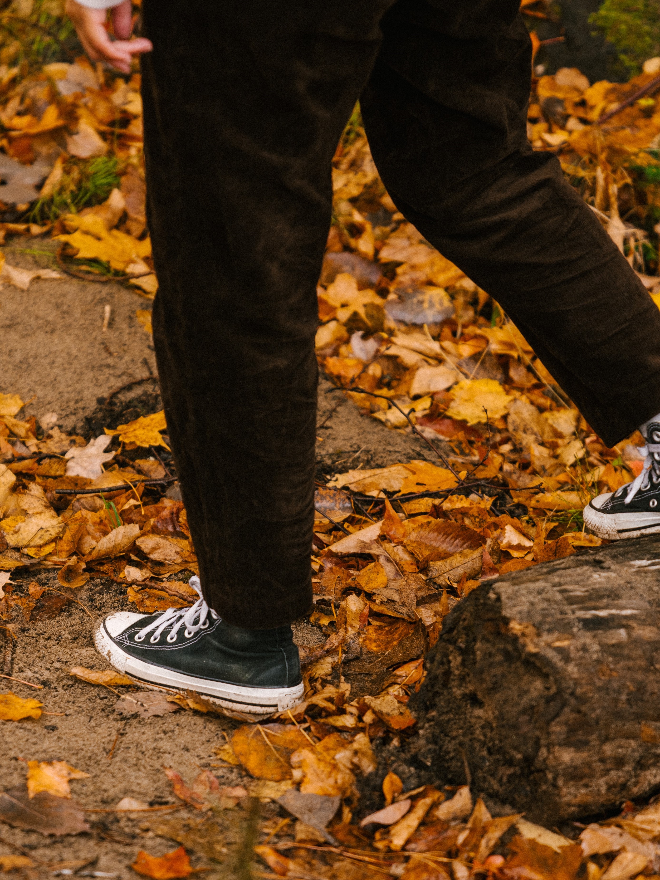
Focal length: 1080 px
The distance from the white shoelace @ (179, 619) to the white rubber sole @ (198, 685) is 0.1 metres.
The actual length of the brown dried leaf @ (267, 749) is close to 0.1 metres.
Seen from the camera, the black high-top sneaker @ (205, 657) lies at a depth of 1.3 metres.
The z-distance from the camera to the brown dried leaf @ (267, 749) is 1.2 metres.
